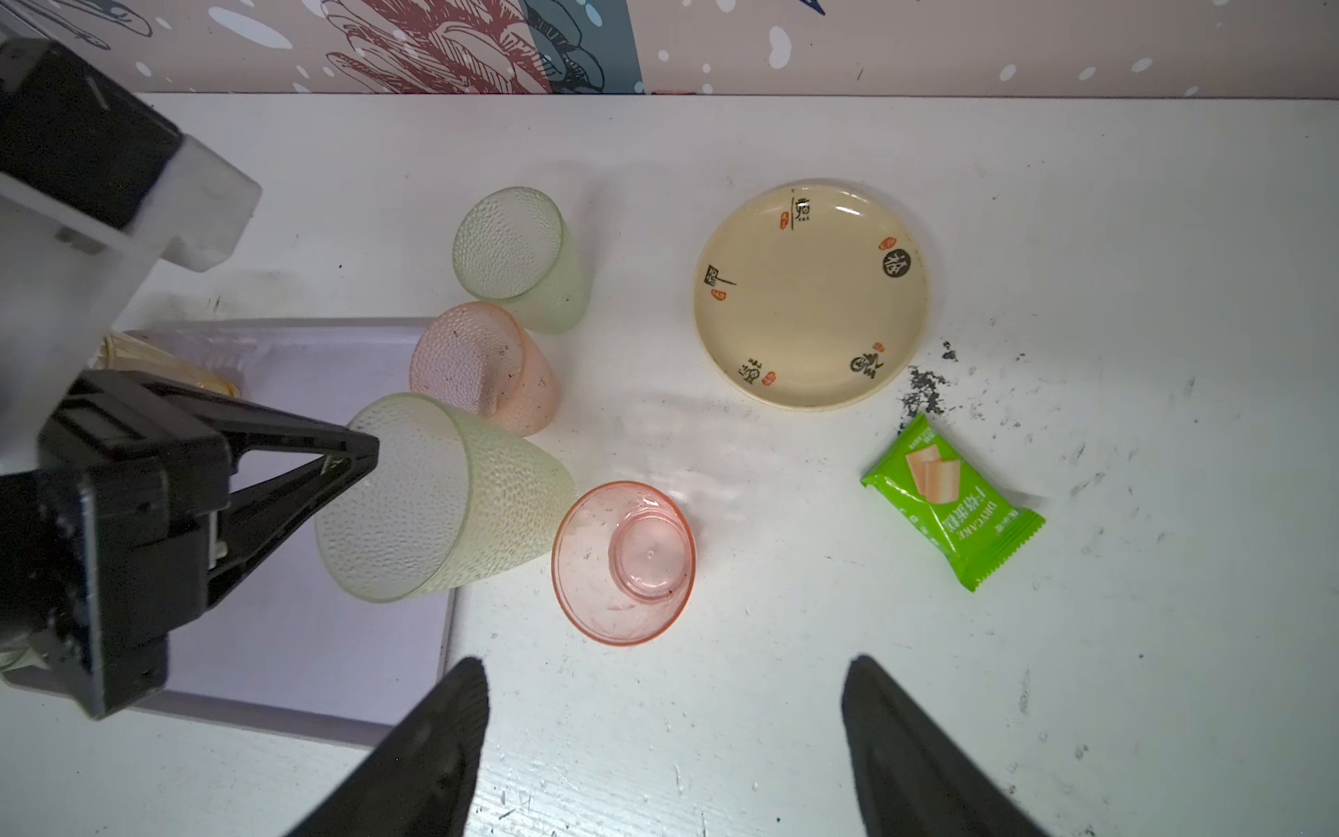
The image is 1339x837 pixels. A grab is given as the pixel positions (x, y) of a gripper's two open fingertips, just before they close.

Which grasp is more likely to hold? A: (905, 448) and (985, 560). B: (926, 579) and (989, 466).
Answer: B

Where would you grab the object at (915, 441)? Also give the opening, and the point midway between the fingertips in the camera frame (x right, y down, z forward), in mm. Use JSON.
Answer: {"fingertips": [[899, 545], [987, 460]], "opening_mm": 71, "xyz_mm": [163, 51, 278]}

